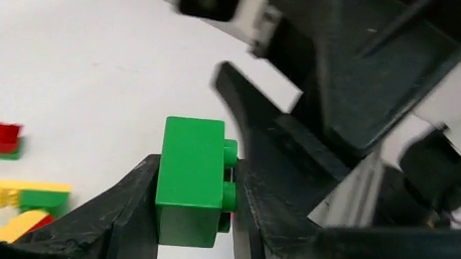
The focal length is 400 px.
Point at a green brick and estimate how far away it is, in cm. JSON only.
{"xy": [193, 195], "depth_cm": 10.5}
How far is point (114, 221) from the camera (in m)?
0.09
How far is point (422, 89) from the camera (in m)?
0.12
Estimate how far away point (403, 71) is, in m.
0.13
